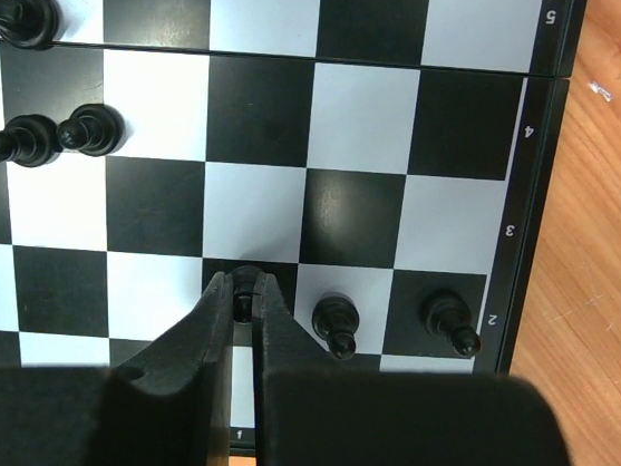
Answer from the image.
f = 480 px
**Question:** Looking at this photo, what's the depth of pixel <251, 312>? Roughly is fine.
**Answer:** 106 millimetres

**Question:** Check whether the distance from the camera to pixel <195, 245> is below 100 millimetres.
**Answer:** no

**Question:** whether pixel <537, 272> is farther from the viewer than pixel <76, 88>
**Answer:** yes

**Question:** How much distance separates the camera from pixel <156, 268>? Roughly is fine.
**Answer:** 154 millimetres

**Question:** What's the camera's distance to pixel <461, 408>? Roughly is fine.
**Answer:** 33 millimetres

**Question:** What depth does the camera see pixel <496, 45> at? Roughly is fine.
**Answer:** 145 millimetres

